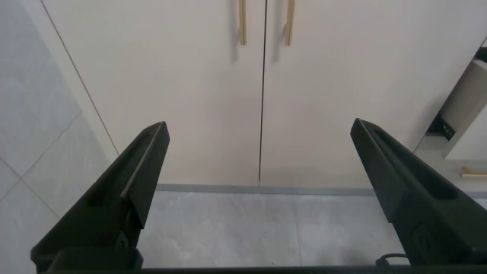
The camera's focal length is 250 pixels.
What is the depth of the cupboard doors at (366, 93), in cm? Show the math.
True size ≈ 39.1 cm
Edge pixels: (264, 93), (449, 93)
Size in pixels = 449 − 264 = 185 px
Depth = focal length × true size ÷ size in pixels = 250 × 39.1 ÷ 185 = 52.8 cm
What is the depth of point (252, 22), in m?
0.429
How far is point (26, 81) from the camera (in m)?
0.444
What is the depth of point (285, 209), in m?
0.820
